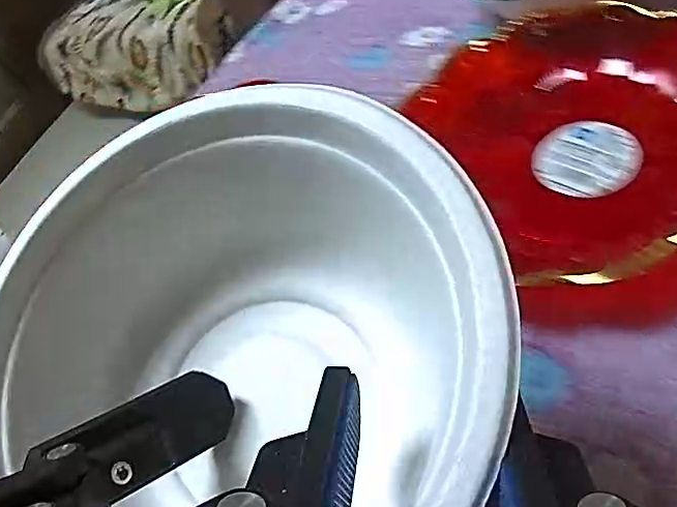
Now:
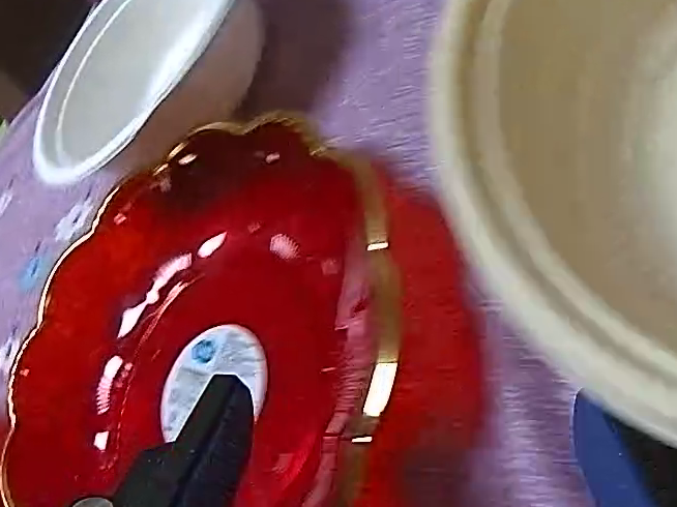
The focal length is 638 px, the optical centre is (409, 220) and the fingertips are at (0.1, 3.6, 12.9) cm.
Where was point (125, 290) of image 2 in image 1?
[522, 78]
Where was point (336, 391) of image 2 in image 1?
out of view
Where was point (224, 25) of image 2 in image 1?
out of view
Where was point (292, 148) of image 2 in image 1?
out of view
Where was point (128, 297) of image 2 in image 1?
[521, 85]
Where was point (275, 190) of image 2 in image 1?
[664, 57]
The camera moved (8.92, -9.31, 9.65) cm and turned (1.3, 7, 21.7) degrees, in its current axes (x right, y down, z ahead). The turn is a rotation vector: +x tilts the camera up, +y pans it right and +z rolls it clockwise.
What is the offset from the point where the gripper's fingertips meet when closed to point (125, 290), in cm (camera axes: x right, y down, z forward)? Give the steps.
Same point in image 1: (522, 78)
Lens distortion: too large to triangulate
Depth: about 21.0 cm
Right of the camera: about -10.1 cm
Down from the camera: about 2.5 cm
Offset = (right, down, depth) - fingertips = (-10.1, 2.5, 21.0) - (0.1, 3.6, 12.9) = (-10.2, -1.1, 8.1) cm
Is that point where the fingertips would close? no
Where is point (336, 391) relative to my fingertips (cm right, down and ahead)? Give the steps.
Same point in image 1: out of view, so can't triangulate
Depth: about 15.4 cm
Right of the camera: about -1.8 cm
Down from the camera: about 4.3 cm
Offset = (right, down, depth) - fingertips = (-1.8, 4.3, 15.4) - (0.1, 3.6, 12.9) = (-1.9, 0.7, 2.5) cm
Is that point where the fingertips would close? no
